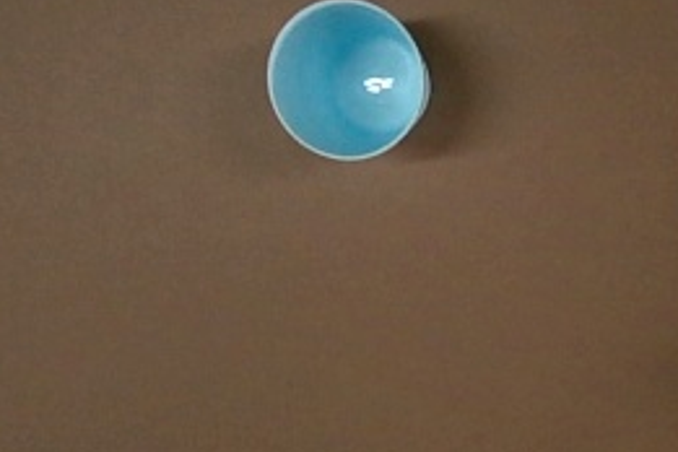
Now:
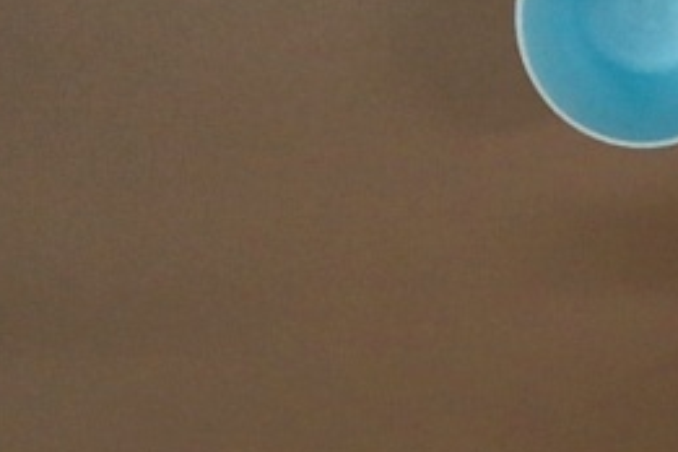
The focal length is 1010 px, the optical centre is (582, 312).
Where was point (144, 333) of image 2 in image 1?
[27, 340]
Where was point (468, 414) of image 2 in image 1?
[271, 389]
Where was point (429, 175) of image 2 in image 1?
[236, 211]
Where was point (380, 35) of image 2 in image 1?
[200, 115]
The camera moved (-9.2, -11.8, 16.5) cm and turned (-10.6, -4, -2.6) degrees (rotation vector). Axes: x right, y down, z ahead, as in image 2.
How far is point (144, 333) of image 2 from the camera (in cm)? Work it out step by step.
In image 1: (27, 340)
Lens distortion: small
Corrected for the turn = (27, 340) rotated by (10.6, 4, 2.6) degrees = (112, 131)
Shift in y = 131 - 333 = -202 px
Pixels from centre = 131 - 312 = -181 px
Depth = (focal length * move down - pixels from centre * move ahead) / shift = (1010 * (-11.8) - (-181) * 16.5) / (-202) = (-11918 - (-2986.5)) / (-202) = -8931.5 / (-202) = 44.2 cm
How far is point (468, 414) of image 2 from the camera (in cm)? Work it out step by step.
In image 1: (271, 389)
Lens distortion: small
Corrected for the turn = (271, 389) rotated by (10.6, 4, 2.6) degrees = (347, 189)
Shift in y = 189 - 414 = -225 px
Pixels from centre = 189 - 312 = -123 px
Depth = (focal length * move down - pixels from centre * move ahead) / shift = (1010 * (-11.8) - (-123) * 16.5) / (-225) = (-11918 - (-2029.5)) / (-225) = -9888.5 / (-225) = 43.9 cm
